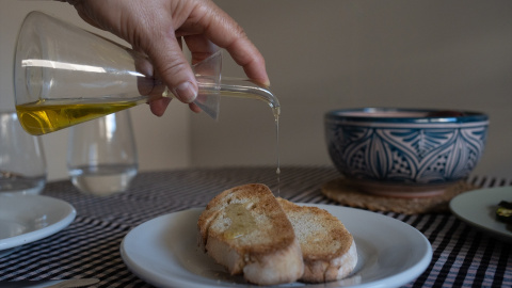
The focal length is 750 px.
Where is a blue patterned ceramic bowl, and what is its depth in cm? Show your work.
Position in the image: (405, 148)
Endpoints: (329, 148), (482, 148)
Apparent span = 482 − 329 = 153 px
Physical span ≈ 16.6 cm
Depth = focal length × physical span / apparent span = 750 × 16.6 / 153 = 81.4 cm
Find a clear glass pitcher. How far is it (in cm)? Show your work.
Position in the image: (99, 78)
Endpoints: (14, 69), (276, 99)
Apparent span = √((276 − 14)² + (99 − 69)²) = 264 px
Physical span ≈ 23.4 cm
Depth = focal length × physical span / apparent span = 750 × 23.4 / 264 = 66.5 cm
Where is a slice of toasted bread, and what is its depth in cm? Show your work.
Position in the image: (251, 236)
Endpoints: (212, 200), (297, 278)
Apparent span = √((297 − 212)² + (278 − 200)²) = 115 px
Physical span ≈ 8.8 cm
Depth = focal length × physical span / apparent span = 750 × 8.8 / 115 = 57.4 cm
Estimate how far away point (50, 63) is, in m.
0.651
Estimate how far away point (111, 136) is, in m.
0.884
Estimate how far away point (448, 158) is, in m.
0.806
